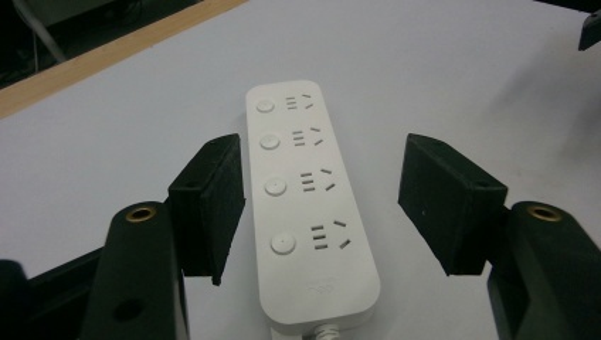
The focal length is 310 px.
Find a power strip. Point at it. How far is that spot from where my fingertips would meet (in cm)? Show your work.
Where the fingertips would meet: pixel (328, 175), depth ~ 11.2 cm
Power strip: pixel (318, 272), depth ~ 17.5 cm
Forward = object depth - fingertip depth = 17.5 - 11.2 = 6.3 cm
Right of the fingertips ~ 0.0 cm
Down from the fingertips ~ 5.6 cm
Total distance = sqrt(forward**2 + right**2 + down**2) = sqrt(6.3**2 + 0.0**2 + 5.6**2) = 8.4 cm
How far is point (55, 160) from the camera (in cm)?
27.9
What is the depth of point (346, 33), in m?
0.391
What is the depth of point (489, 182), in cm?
7.8
